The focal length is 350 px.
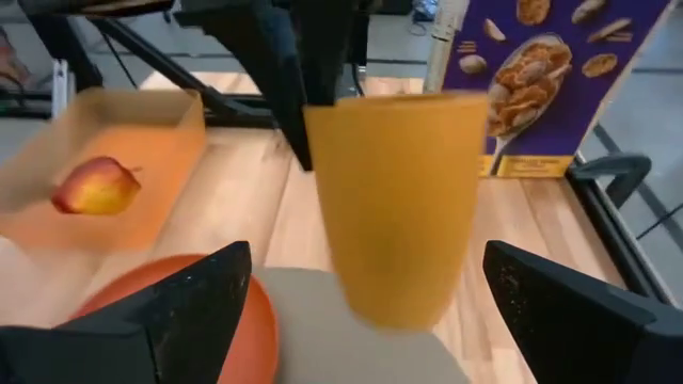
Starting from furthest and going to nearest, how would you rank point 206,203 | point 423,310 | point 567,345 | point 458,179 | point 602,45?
point 206,203, point 602,45, point 423,310, point 458,179, point 567,345

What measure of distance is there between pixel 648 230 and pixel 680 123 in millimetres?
1155

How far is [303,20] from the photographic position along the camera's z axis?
12.1cm

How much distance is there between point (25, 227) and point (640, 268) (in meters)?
0.657

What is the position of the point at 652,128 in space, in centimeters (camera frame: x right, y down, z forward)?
(185.8, -39.7, 203.4)

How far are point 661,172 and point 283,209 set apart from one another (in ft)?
7.188

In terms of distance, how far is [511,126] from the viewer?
42.3cm

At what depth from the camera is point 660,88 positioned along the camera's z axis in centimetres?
235.0

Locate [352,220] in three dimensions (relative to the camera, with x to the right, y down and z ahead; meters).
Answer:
(0.006, 0.010, 0.139)

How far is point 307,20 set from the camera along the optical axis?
0.395 ft

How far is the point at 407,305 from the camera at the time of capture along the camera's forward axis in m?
0.151

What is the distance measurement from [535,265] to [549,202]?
427 mm

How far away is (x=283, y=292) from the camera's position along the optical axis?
362mm

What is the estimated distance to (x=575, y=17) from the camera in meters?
0.331

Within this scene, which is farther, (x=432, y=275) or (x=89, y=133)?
(x=89, y=133)

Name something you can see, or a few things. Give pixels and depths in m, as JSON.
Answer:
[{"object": "cup", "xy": [395, 203], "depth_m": 0.128}]

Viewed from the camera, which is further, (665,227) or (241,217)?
(665,227)

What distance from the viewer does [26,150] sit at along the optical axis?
1.395ft
